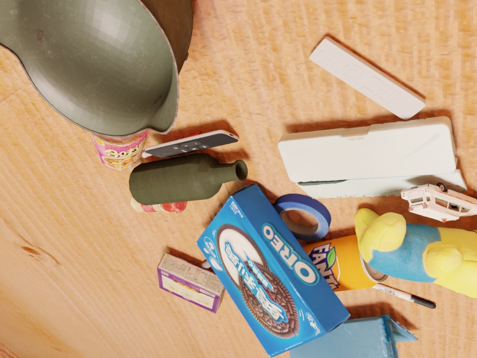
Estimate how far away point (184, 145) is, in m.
0.730
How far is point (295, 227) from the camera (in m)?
0.765
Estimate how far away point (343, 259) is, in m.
0.731
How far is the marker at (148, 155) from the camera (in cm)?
78.0
